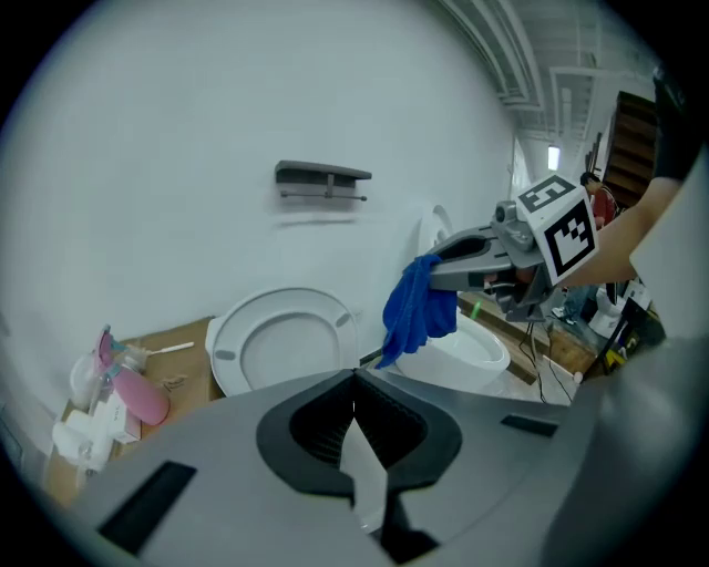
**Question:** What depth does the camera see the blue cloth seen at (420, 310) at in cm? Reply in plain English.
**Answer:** The blue cloth seen at (420, 310) appears at a camera distance of 18.2 centimeters.

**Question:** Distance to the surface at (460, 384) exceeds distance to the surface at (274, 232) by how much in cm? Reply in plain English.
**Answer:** The surface at (460, 384) is farther from the camera than the surface at (274, 232) by 22.7 centimeters.

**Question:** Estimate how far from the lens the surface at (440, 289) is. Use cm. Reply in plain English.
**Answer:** From where the picture was taken, the surface at (440, 289) is about 18.3 centimeters away.

